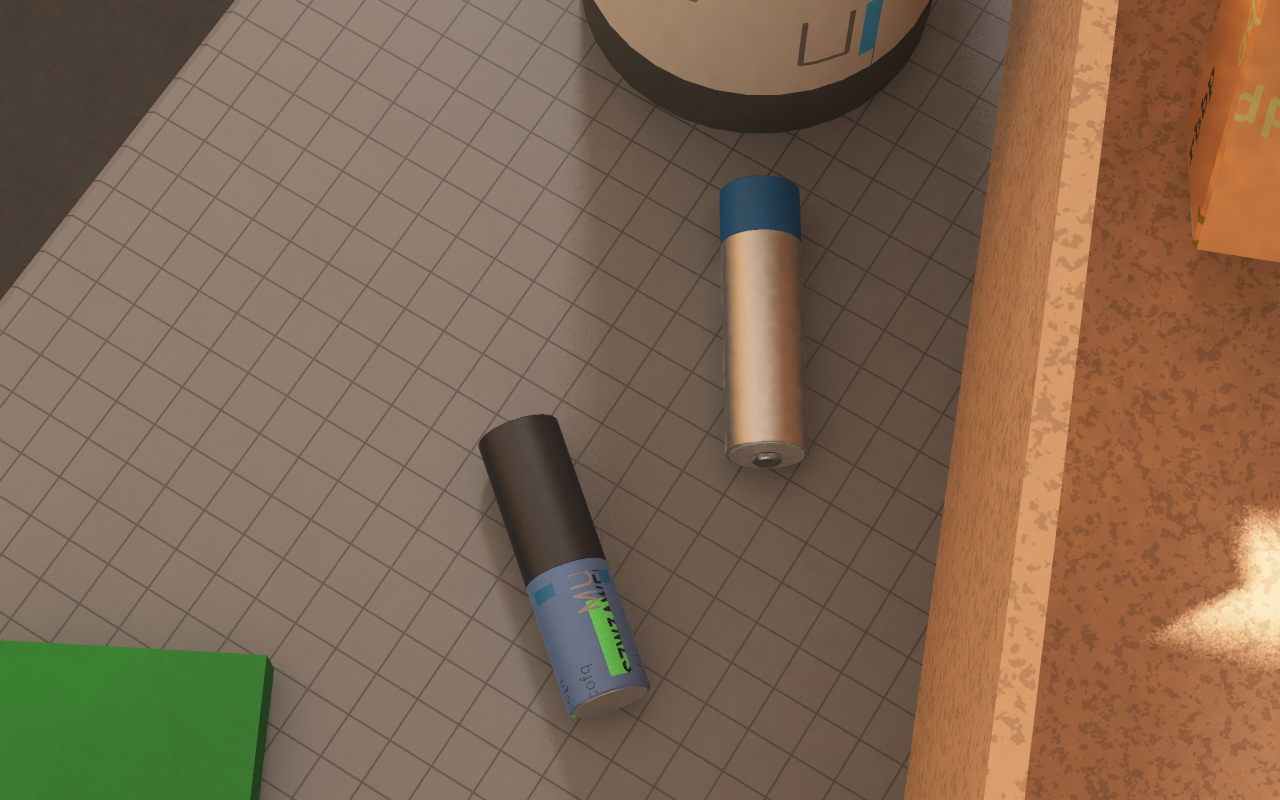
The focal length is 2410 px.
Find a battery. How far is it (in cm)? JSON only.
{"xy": [563, 566], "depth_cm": 39.7}
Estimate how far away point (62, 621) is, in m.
0.408
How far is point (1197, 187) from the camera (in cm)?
41.4
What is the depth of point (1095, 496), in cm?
41.4
